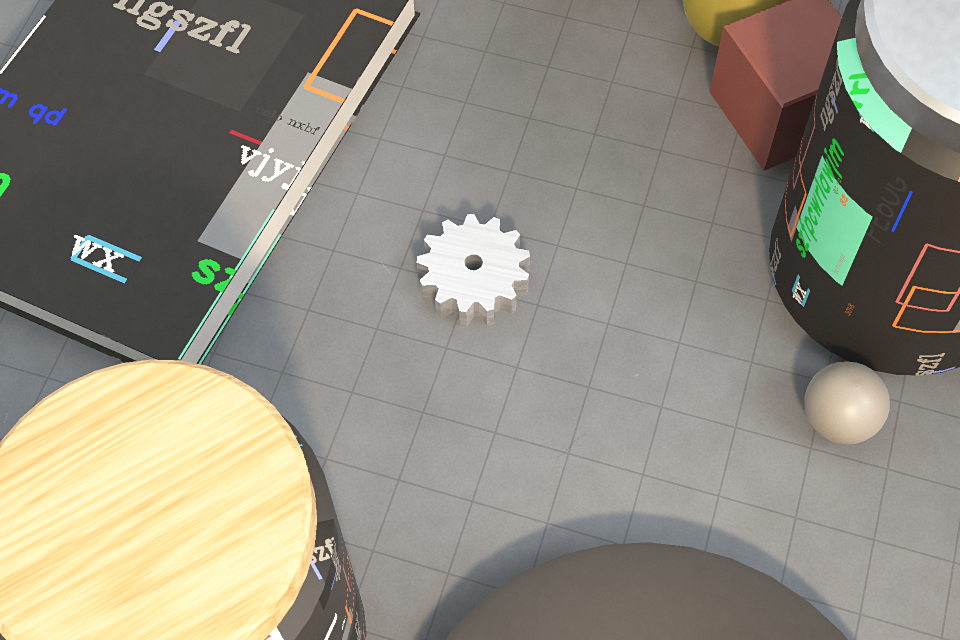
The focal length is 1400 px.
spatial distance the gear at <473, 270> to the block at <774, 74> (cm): 13
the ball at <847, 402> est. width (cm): 3
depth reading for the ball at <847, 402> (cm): 45
